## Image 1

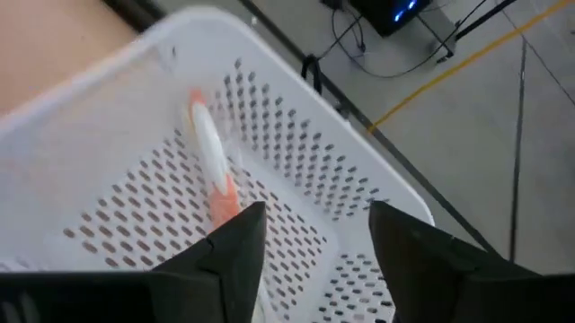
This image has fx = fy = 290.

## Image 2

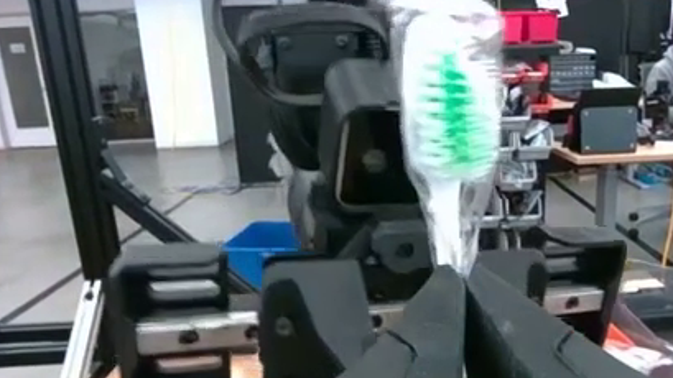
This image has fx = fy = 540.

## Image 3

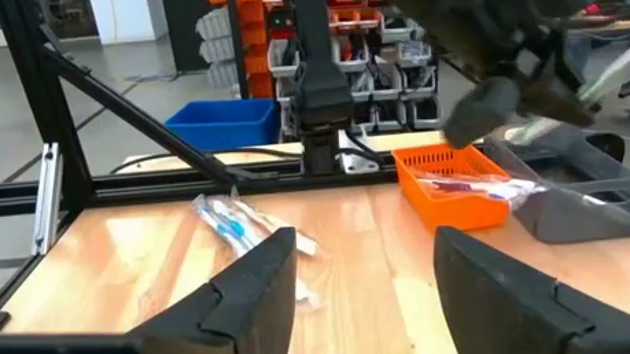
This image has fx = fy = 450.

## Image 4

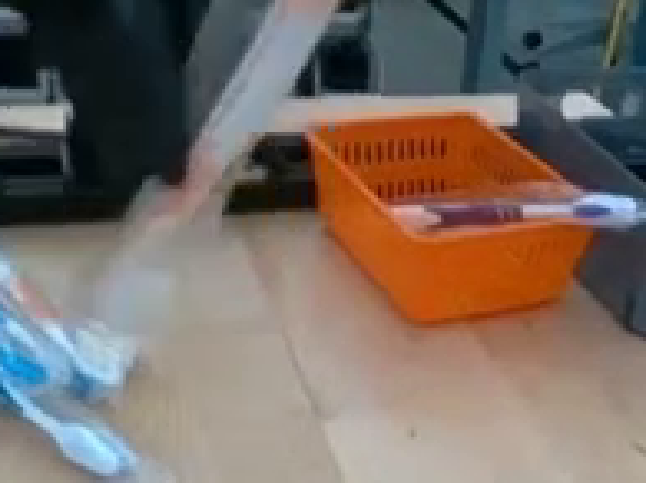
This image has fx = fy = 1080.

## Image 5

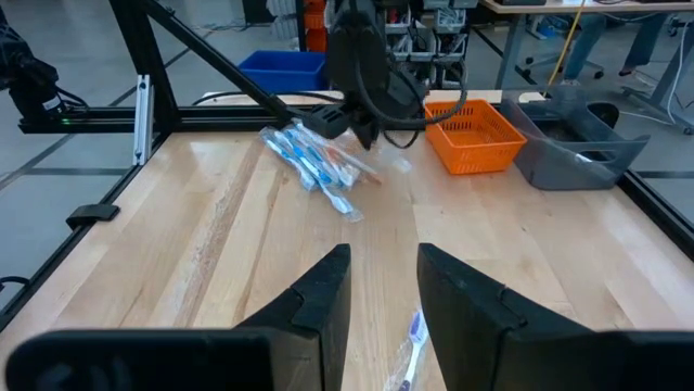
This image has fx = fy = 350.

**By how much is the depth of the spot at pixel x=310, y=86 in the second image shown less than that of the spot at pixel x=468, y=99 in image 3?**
0.052 metres

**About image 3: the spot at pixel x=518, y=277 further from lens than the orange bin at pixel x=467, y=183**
No

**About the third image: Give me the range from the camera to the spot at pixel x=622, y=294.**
About 0.419 metres

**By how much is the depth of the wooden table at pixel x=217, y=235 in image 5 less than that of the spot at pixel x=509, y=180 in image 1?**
1.871 metres

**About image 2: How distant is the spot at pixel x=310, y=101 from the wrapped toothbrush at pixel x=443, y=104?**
About 0.139 metres

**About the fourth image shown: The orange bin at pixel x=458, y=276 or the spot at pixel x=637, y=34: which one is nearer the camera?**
The orange bin at pixel x=458, y=276

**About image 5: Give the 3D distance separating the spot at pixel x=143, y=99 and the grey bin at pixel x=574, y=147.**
About 0.655 metres

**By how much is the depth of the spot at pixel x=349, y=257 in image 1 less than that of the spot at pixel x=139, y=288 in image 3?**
0.267 metres

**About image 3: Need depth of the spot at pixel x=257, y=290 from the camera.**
About 0.072 metres

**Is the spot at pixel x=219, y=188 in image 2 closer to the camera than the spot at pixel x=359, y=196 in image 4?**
No

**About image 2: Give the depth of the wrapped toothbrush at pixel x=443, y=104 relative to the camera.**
About 0.107 metres

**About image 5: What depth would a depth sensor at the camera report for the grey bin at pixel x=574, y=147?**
About 0.450 metres

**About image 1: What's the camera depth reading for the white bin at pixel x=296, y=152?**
About 0.198 metres

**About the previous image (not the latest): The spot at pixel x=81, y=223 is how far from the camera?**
About 0.626 metres

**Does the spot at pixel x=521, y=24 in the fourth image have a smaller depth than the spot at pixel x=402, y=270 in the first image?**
No

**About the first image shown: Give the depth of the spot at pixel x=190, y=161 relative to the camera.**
About 0.201 metres

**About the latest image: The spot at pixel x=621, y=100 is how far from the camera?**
About 2.689 metres

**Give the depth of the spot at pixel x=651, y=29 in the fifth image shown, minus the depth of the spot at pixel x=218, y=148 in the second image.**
-2.986 metres

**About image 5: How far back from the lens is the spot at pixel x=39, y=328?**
About 0.332 metres

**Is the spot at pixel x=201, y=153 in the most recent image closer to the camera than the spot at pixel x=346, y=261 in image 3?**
No

